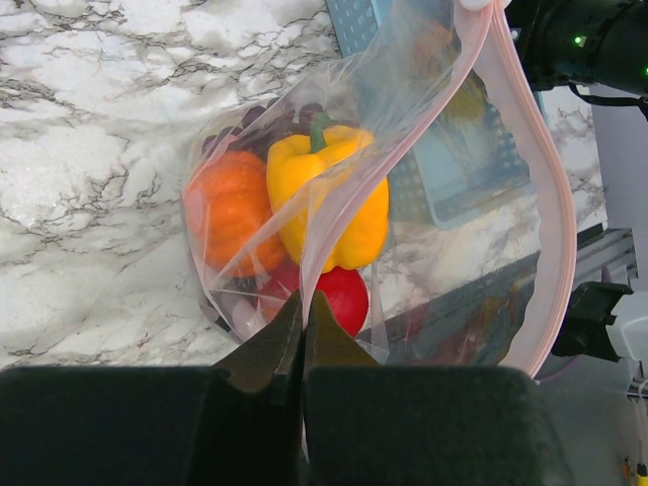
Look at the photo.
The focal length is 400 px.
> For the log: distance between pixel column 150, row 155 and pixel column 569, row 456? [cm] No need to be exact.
76
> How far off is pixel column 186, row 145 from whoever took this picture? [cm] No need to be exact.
37
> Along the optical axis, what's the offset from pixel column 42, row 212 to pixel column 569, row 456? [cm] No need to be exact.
33
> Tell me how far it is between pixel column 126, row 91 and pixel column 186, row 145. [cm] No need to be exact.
7
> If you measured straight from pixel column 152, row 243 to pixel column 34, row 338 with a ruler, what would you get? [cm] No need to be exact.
12
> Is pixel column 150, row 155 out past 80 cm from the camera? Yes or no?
No.
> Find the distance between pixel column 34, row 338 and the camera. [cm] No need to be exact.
32
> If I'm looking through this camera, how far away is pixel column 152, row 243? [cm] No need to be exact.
35
